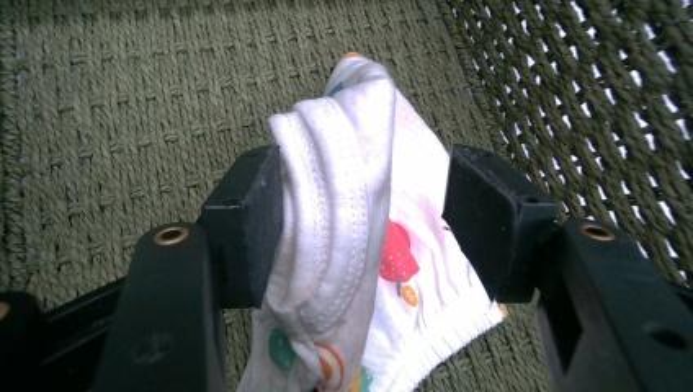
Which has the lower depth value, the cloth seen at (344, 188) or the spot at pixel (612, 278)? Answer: spot at pixel (612, 278)
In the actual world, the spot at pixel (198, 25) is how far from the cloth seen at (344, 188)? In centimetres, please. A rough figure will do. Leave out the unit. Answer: 16
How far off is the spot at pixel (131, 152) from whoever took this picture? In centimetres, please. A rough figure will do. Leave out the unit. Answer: 17
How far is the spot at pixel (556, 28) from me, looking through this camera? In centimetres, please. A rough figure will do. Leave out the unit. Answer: 16
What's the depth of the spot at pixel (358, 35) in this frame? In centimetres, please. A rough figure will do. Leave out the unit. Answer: 22
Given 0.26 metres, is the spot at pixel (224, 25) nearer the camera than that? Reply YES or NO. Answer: YES.
